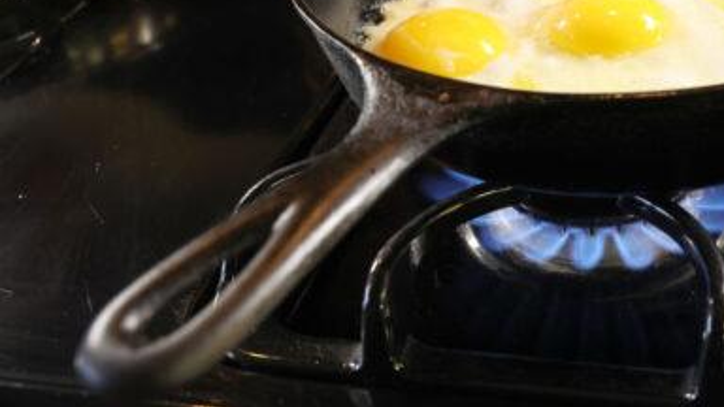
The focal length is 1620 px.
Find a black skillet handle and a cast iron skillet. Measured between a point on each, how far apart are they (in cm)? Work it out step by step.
Black skillet handle: pixel (264, 276), depth ≈ 31.9 cm
Cast iron skillet: pixel (543, 125), depth ≈ 36.6 cm
Difference in the image plane ≈ 6.2 cm
Depth difference = 36.6 - 31.9 = 4.7 cm
Total distance = √(difference in the image plane² + depth difference²) = √(6.2² + 4.7²) = 7.8 cm
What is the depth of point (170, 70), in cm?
53.1
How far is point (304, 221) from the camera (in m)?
0.328
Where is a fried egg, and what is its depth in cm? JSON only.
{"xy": [600, 19], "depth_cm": 47.3}
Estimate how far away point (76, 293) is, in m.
0.427
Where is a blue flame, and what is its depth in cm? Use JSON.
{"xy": [598, 236], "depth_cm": 44.1}
